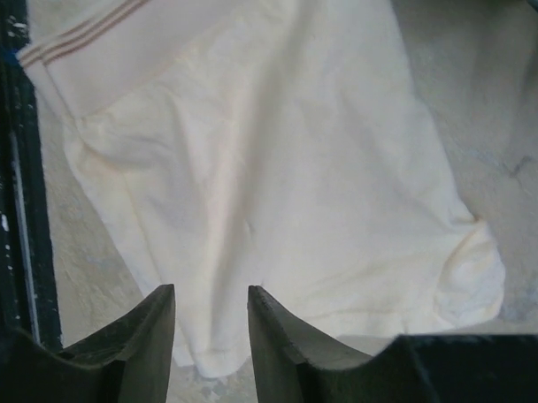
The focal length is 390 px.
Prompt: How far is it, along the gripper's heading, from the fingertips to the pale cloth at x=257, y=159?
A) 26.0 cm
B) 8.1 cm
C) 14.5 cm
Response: B)

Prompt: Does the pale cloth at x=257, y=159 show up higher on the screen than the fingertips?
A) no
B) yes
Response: B)

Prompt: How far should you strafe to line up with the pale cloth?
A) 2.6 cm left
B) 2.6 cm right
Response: B)

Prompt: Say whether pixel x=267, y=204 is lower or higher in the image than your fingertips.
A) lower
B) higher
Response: B)

